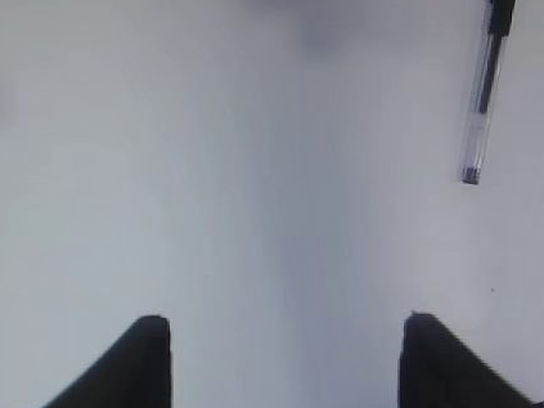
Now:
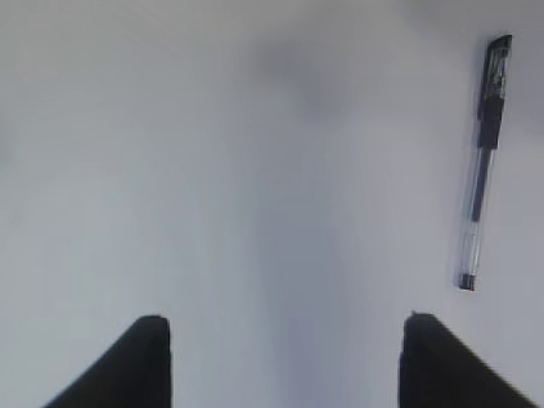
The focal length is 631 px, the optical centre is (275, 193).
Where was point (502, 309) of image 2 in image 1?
[506, 204]
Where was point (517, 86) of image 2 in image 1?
out of view
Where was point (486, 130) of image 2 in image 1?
[498, 16]
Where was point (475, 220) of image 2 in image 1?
[482, 112]
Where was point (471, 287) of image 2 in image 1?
[475, 181]
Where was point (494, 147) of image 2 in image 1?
[505, 34]
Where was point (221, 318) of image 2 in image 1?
[219, 214]
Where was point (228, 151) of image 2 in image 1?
[223, 39]
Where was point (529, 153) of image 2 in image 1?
[542, 41]
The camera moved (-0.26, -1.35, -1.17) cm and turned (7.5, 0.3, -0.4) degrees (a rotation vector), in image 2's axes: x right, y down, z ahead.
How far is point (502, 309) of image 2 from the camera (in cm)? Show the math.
In image 1: (506, 204)
Lens distortion: small
With the camera's turn undone = (506, 204) rotated by (-7.5, -0.3, 0.4) degrees = (504, 289)
Disparity in y = 289 − 309 = -20 px
Pixels from centre = 289 − 193 = 96 px
Depth = (focal length × move down − pixels from centre × move ahead) ÷ disparity = (631 × (-1.35) − 96 × (-1.17)) ÷ (-20) = (-851.85 − (-112.32)) ÷ (-20) = -739.53 ÷ (-20) = 37.0 cm
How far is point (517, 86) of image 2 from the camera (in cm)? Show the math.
In image 1: out of view, so can't triangulate
Depth by eye ≈ 38.2 cm
